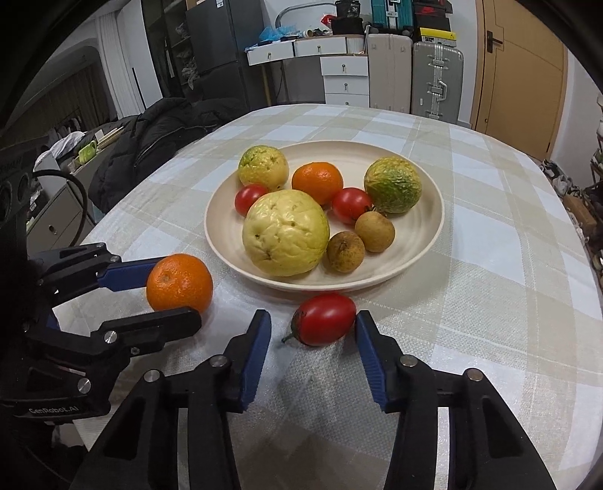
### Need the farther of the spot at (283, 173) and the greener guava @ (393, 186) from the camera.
the spot at (283, 173)

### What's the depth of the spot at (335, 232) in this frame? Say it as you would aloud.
seven inches

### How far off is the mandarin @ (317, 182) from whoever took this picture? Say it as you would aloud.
seven inches

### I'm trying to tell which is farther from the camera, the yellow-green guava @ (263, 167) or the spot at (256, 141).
the spot at (256, 141)

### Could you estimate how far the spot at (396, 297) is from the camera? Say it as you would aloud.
six inches

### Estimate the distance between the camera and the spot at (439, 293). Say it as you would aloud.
six inches

